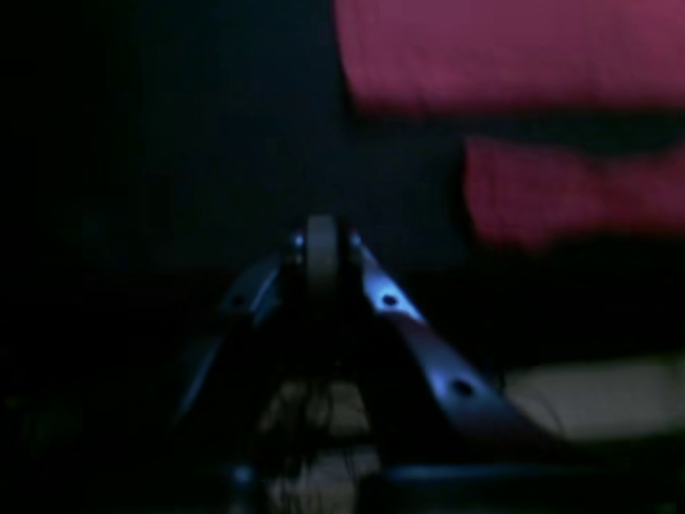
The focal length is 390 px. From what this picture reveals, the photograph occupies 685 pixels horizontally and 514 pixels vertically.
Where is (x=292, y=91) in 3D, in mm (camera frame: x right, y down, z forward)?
(-35, -115, 268)

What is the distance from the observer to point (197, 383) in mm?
62

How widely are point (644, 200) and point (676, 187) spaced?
25mm

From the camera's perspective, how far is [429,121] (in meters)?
0.260

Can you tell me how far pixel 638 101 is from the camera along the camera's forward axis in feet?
0.899

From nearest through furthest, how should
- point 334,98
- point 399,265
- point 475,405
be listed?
1. point 475,405
2. point 399,265
3. point 334,98

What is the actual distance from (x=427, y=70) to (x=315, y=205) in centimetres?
13.5

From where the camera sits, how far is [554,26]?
0.304 m

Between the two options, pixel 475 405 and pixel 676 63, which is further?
pixel 676 63

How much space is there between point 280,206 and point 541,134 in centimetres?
17.4

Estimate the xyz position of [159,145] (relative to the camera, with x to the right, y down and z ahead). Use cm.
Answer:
(-12.0, -7.3, 24.6)

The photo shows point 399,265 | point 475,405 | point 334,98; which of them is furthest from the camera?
point 334,98

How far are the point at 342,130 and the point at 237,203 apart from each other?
0.084 m

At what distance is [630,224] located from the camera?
0.231 m

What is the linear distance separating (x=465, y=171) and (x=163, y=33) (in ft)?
0.822

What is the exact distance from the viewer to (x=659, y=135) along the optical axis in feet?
0.857

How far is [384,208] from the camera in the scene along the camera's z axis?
0.756 feet

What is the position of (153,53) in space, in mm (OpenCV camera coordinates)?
(-142, -152, 282)

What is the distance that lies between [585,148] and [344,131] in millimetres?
152

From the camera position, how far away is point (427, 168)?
9.60 inches

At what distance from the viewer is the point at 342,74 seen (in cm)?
27.7

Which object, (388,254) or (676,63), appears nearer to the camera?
(388,254)
